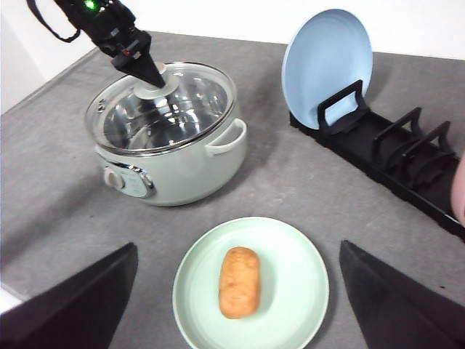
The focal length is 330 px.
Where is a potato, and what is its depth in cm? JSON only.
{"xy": [240, 276], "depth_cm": 40.0}
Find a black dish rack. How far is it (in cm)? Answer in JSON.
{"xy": [381, 138], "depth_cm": 50.3}
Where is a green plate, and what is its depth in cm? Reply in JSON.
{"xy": [288, 319], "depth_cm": 40.5}
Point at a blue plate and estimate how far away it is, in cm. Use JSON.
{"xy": [328, 54], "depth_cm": 58.7}
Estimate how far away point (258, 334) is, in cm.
39.9
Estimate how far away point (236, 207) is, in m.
0.540
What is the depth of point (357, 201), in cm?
51.3
